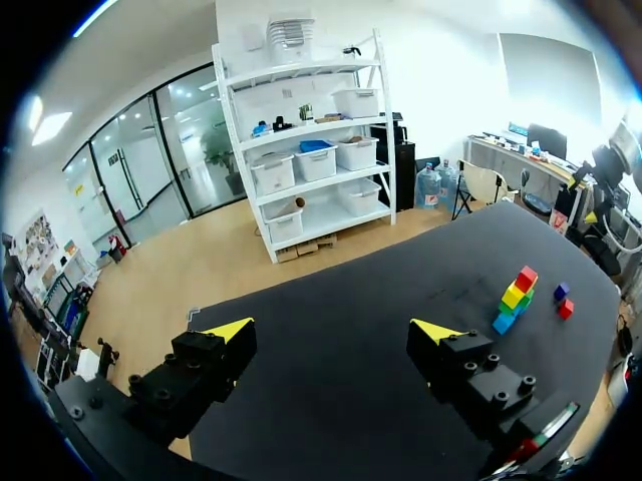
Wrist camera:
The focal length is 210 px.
Prompt: Find the distance between the spot at pixel (256, 238) and the camera.
A: 2.01 meters B: 2.98 meters
Response: A

Prompt: How far from the spot at pixel (399, 324) is the spot at pixel (343, 261)?
A: 0.28 meters B: 0.47 meters C: 0.76 meters D: 1.25 meters
Response: D

Prompt: Is the spot at pixel (212, 164) more distant from the camera than 1.1 meters?
A: Yes B: No
Response: A

Prompt: Give the depth of the spot at pixel (399, 324) relative to the camera.
A: 0.20 meters B: 0.11 meters C: 0.35 meters
Response: C

Prompt: Please report the distance between the lens and the spot at pixel (371, 244).
A: 2.93 meters B: 1.71 meters C: 5.02 meters D: 1.00 meters
Response: B

Prompt: Which is closer: the spot at pixel (417, 91), the spot at pixel (299, 97)?
A: the spot at pixel (299, 97) B: the spot at pixel (417, 91)
Response: A

Prompt: Camera-to-spot at pixel (343, 261) range?
A: 0.99 meters B: 1.60 meters
Response: B

